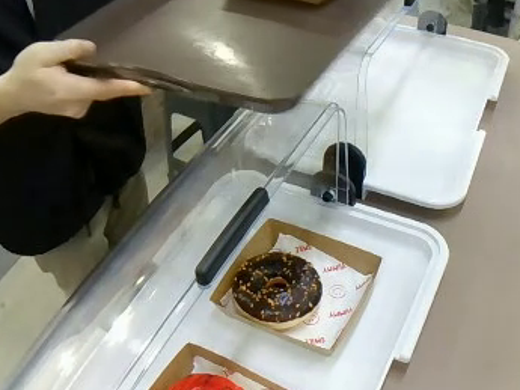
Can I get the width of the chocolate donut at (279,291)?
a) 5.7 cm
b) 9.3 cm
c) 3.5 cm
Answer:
b
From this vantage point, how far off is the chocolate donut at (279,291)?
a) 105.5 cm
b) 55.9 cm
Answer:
b
